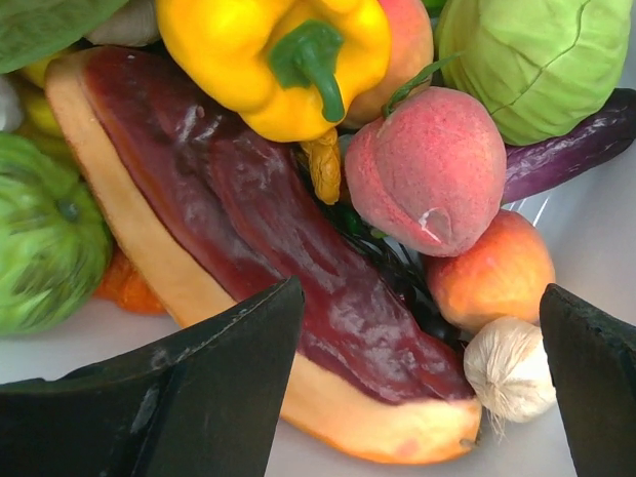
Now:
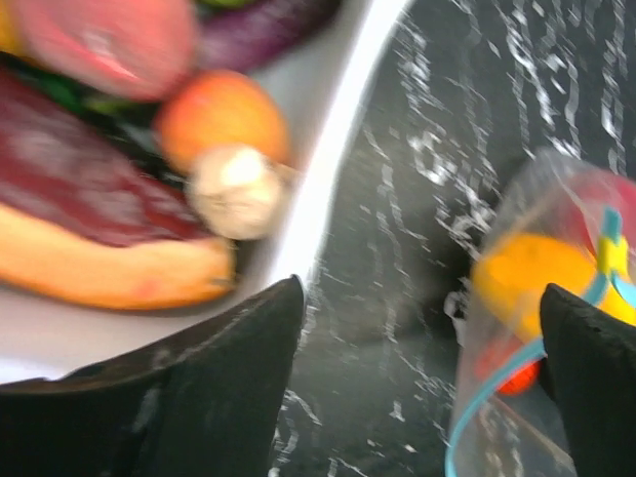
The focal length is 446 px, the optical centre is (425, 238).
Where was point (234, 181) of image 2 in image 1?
[520, 375]
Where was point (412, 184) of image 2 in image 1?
out of view
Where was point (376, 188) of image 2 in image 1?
hidden
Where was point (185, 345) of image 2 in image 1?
on the gripper
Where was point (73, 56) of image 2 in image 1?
[394, 224]
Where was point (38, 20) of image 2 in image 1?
[375, 190]
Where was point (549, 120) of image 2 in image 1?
out of view
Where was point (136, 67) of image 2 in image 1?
[450, 239]
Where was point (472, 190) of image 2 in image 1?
out of view
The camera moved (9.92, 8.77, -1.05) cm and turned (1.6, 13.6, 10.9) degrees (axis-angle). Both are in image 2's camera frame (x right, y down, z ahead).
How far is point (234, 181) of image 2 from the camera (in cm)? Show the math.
Same point in image 1: (520, 375)
Lens distortion: small
Corrected for the turn = (520, 375) rotated by (-1.6, -13.6, -10.9) degrees = (438, 374)
Disparity in x = 438 - 234 = 204 px
Pixels from centre = 438 - 425 = 13 px
Depth = (focal length * move right - pixels from centre * move ahead) / disparity = (446 * 9.92 - 13 * (-1.05)) / 204 = (4424.32 - (-13.65)) / 204 = 4437.97 / 204 = 21.8 cm
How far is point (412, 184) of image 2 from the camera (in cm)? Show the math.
Same point in image 1: out of view, so can't triangulate
Depth: about 35.2 cm
